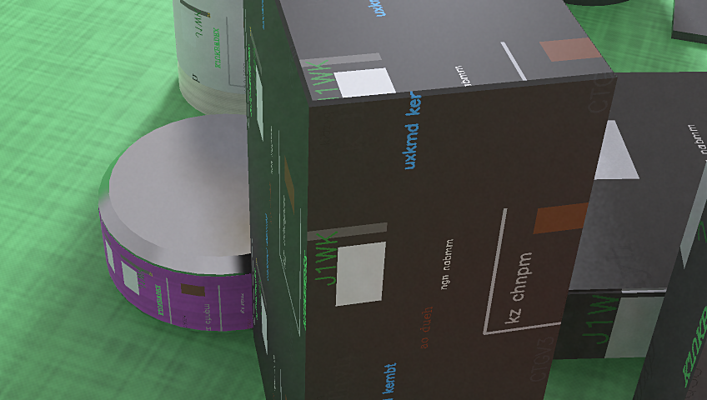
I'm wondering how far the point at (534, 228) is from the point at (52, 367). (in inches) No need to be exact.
Around 7 inches.
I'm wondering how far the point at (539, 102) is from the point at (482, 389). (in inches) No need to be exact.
Around 3 inches.
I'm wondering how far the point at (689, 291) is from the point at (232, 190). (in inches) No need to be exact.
Around 6 inches.
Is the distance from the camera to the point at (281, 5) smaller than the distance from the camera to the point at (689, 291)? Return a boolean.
True
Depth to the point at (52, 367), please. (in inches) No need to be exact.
The depth is 14 inches.
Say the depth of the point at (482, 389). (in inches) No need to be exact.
Roughly 10 inches.
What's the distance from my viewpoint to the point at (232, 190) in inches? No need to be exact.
Somewhere near 15 inches.
